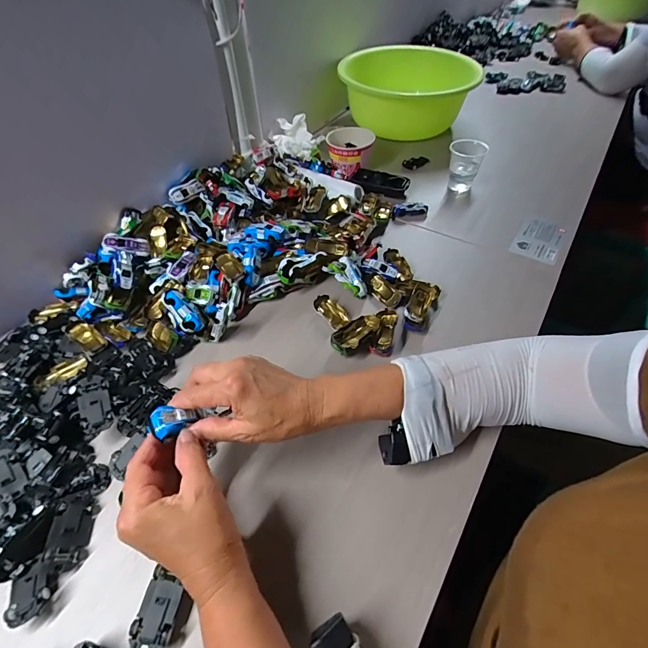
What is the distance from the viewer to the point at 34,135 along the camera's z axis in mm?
658

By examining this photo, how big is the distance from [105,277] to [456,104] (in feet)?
2.17

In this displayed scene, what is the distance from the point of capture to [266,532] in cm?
33.8

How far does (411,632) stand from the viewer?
286 millimetres

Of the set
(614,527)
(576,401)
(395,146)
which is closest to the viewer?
(614,527)

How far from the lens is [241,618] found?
245 mm

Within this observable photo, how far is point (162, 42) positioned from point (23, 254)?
0.50m

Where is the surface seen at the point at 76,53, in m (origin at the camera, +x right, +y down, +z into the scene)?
(-0.407, -0.443, 0.592)

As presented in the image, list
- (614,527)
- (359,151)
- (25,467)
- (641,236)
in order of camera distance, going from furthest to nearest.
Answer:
(641,236), (359,151), (25,467), (614,527)

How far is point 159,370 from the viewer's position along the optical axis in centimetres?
44.6

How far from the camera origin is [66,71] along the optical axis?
606 mm

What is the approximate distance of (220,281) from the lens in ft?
1.64

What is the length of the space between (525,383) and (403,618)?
22.7 centimetres

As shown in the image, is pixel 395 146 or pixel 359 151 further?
pixel 395 146

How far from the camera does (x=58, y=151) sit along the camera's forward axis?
682mm

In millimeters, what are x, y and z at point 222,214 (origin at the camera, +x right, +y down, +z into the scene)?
(-165, -179, 589)

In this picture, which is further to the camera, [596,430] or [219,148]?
[219,148]

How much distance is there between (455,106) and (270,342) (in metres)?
0.56

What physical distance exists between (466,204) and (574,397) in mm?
435

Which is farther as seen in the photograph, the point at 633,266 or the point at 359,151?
the point at 633,266

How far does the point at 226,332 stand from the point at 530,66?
0.87 metres

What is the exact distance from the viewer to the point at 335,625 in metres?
0.27

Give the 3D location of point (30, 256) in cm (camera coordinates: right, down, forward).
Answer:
(-61.3, -14.2, 75.3)
